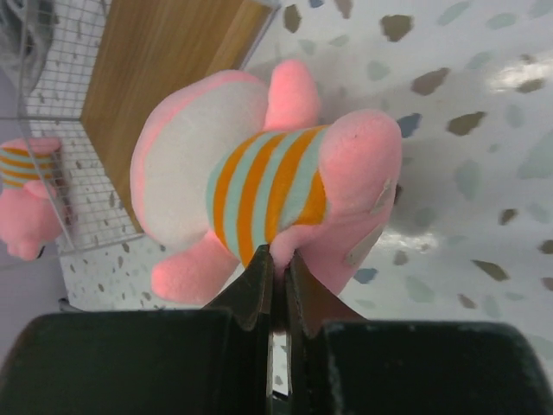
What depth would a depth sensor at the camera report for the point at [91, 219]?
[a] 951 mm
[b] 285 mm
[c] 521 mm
c
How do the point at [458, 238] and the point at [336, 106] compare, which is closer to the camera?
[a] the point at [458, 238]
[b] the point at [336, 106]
a
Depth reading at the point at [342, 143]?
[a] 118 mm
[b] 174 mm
a
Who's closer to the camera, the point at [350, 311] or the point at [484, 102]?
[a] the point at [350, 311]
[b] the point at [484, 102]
a
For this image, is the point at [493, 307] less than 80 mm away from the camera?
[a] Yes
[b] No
b
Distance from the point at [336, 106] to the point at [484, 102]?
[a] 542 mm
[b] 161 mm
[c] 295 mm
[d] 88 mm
d
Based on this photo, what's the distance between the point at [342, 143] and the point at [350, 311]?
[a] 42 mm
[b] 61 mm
b
